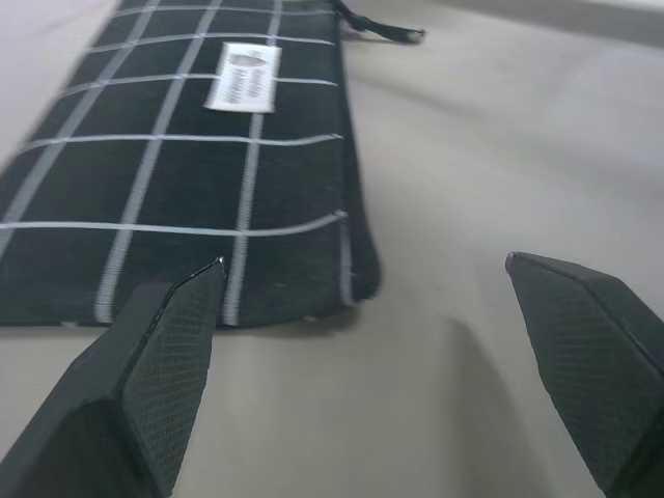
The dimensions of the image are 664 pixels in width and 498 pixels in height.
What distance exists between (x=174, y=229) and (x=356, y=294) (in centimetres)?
5.8

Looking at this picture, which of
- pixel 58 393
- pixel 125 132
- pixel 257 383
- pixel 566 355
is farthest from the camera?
pixel 125 132

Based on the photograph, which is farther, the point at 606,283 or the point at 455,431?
the point at 455,431

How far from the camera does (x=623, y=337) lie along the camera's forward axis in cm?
6.3

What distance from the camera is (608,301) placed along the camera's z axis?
0.222ft

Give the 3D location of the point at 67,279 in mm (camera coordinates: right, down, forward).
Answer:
(-74, 8, 113)

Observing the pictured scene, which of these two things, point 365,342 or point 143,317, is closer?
point 143,317

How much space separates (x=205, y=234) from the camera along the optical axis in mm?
123

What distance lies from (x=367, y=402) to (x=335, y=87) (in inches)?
5.07

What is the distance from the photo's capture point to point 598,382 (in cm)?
6.9

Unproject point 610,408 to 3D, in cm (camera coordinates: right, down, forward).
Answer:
(4.5, 2.6, 6.5)

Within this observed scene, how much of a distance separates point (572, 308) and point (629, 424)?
21mm

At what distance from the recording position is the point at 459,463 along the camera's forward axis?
97 millimetres

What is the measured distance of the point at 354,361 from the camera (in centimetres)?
11.3

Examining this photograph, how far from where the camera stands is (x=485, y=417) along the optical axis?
104 millimetres

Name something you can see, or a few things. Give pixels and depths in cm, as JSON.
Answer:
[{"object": "grid pouch", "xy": [186, 175], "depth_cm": 13.7}]

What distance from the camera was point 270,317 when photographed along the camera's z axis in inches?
4.31

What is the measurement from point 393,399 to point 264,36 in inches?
6.82
